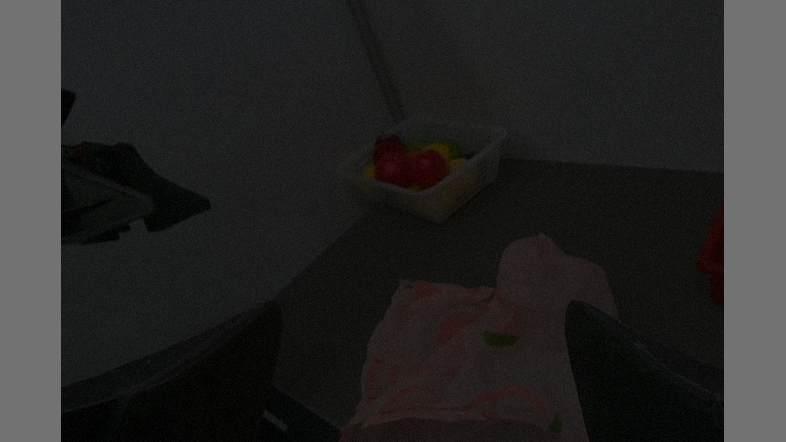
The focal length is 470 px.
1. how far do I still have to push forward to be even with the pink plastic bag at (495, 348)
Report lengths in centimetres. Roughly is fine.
Around 16 cm forward.
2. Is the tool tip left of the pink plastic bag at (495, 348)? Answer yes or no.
yes
